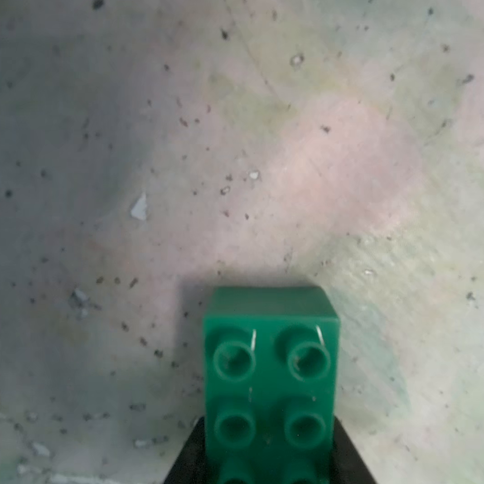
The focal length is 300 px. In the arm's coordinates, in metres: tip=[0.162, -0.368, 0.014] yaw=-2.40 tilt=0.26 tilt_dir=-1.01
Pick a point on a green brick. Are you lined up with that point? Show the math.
Green brick: at (248, 421)
Spot straight below the gripper: (267, 419)
Offset right in the picture ≈ -0.005 m
Offset up in the picture ≈ 0.017 m
Picture right, in the arm's axes = (cos(yaw), sin(yaw)) = (cos(-2.40), sin(-2.40)) = (-0.737, -0.675)
Picture up, in the arm's axes = (-sin(yaw), cos(yaw)) = (0.675, -0.737)
Move = offset right * picture right + offset up * picture up = -0.005 * (-0.737, -0.675) + 0.017 * (0.675, -0.737) = (0.015, -0.009) m
Goal = tip + move = (0.162, -0.368) + (0.015, -0.009) = (0.177, -0.377) m
Distance to move = sqrt(0.015^2 + (-0.009)^2) = 0.017 m
Lined up (within 0.02 m)? 0.017 < 0.02, so yes
